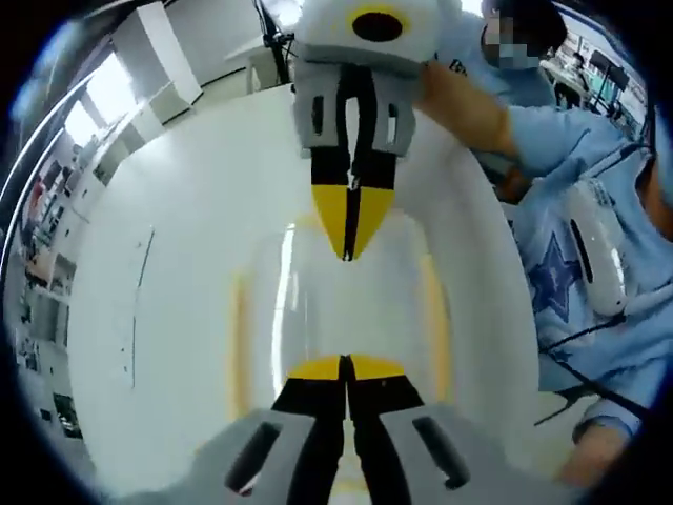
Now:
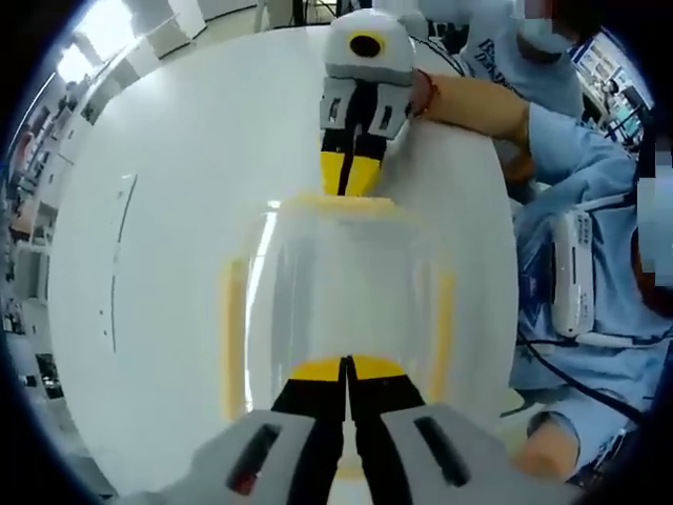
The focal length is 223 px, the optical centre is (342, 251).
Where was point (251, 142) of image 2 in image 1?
[253, 183]
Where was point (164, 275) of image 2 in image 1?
[178, 302]
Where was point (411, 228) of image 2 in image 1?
[401, 238]
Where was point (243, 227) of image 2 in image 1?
[249, 255]
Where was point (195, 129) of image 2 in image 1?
[204, 176]
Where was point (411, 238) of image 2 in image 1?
[402, 246]
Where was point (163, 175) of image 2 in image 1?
[177, 216]
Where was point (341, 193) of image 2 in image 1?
moved
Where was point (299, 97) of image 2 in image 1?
[291, 140]
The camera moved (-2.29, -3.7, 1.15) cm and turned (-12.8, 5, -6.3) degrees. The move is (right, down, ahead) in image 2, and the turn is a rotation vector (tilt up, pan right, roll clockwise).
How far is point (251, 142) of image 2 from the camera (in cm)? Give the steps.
Match in image 1: (253, 183)
Lens distortion: too large to triangulate
Estimated depth: about 24.0 cm
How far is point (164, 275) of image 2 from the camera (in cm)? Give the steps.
Match in image 1: (178, 302)
Lens distortion: too large to triangulate
Estimated depth: about 20.5 cm
